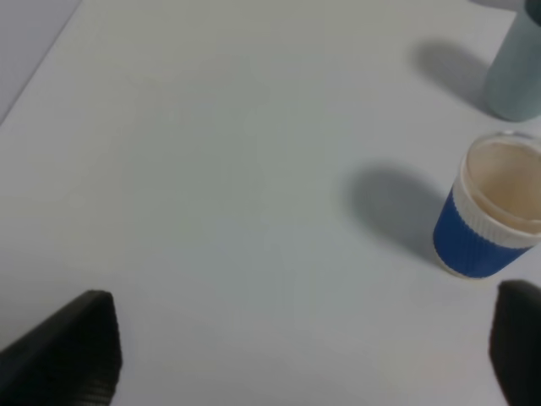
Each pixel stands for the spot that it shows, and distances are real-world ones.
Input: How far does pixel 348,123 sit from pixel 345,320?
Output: ~21.7cm.
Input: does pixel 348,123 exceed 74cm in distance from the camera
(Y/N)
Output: N.
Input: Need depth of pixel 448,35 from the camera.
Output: ~62.0cm.
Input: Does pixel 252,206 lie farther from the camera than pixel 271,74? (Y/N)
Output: N.
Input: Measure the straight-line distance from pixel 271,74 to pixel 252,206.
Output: ~18.1cm.
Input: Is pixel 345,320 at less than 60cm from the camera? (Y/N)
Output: Y.
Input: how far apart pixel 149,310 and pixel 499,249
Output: ~27.2cm.
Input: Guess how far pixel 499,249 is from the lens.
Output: ~37.7cm.
